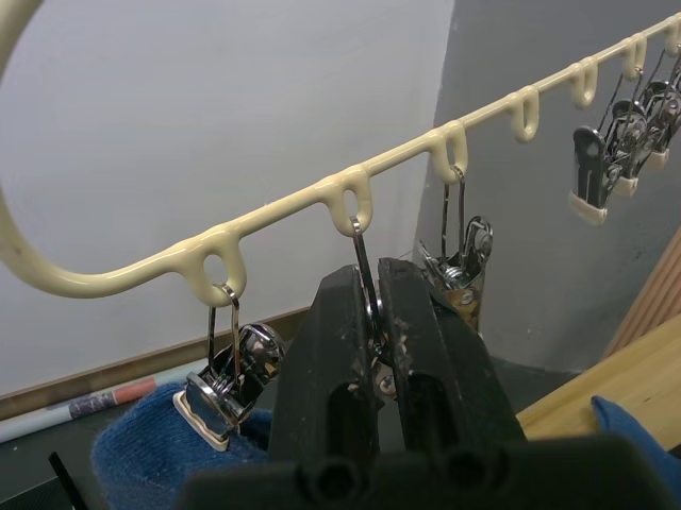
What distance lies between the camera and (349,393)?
0.065m

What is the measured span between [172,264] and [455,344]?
0.068 metres

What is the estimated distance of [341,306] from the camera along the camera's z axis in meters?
0.082

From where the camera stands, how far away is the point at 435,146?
13.2 cm

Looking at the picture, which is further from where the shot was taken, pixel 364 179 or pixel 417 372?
pixel 364 179

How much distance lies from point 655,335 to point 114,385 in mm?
1093

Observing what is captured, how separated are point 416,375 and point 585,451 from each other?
0.079ft

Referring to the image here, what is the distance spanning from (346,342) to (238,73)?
0.790 m

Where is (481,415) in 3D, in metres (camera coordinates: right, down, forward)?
(0.020, 0.024, 0.062)

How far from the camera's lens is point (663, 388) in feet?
1.297

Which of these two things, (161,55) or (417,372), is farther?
(161,55)

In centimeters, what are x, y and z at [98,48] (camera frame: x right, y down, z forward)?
(-38.8, -32.3, 65.4)

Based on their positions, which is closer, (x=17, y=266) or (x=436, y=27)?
(x=17, y=266)

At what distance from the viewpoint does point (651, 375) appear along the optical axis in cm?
40.7

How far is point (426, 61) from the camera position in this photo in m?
0.893

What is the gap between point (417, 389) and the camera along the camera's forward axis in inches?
2.57

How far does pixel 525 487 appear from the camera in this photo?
46 mm

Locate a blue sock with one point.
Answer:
(137, 445)
